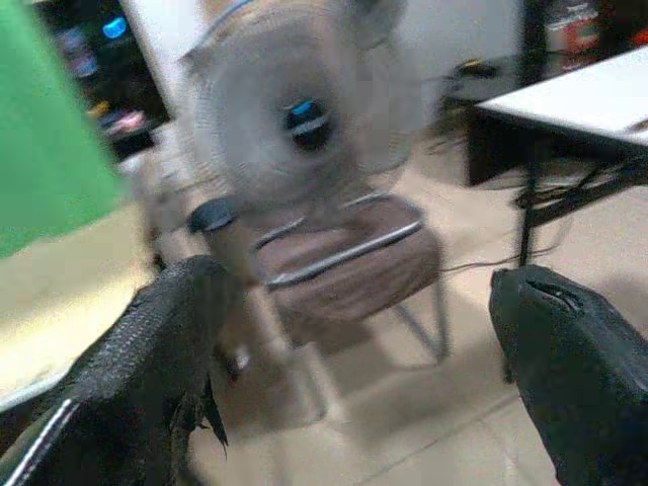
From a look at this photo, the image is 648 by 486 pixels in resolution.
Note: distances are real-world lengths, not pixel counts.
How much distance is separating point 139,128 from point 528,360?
3.047 feet

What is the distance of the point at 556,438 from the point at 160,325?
7.3cm

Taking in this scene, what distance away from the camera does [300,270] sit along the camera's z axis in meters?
0.837

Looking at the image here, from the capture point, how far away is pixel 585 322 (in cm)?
6.9

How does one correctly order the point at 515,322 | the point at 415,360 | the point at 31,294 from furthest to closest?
the point at 415,360
the point at 31,294
the point at 515,322

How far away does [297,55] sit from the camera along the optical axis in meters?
0.748

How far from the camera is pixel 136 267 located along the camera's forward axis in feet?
1.480

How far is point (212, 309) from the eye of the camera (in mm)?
88

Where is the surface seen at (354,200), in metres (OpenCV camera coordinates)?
(0.067, -0.103, 0.989)

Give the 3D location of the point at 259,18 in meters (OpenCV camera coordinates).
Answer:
(-0.123, -0.413, 0.749)

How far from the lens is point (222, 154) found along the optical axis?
2.559 ft

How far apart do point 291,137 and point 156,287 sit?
703 mm

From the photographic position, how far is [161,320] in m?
0.069

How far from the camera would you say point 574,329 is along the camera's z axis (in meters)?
0.069

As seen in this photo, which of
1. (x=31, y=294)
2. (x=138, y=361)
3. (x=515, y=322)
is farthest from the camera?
(x=31, y=294)

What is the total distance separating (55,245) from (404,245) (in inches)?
23.48

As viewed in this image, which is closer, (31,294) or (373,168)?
(31,294)

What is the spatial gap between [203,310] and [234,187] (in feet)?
2.635

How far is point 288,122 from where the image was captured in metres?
0.743

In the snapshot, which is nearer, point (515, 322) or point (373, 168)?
point (515, 322)

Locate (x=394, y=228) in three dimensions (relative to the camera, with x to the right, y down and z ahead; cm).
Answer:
(14.2, -3.3, 86.8)

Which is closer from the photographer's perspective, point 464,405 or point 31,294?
point 31,294

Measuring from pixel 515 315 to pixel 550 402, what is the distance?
0.018 meters
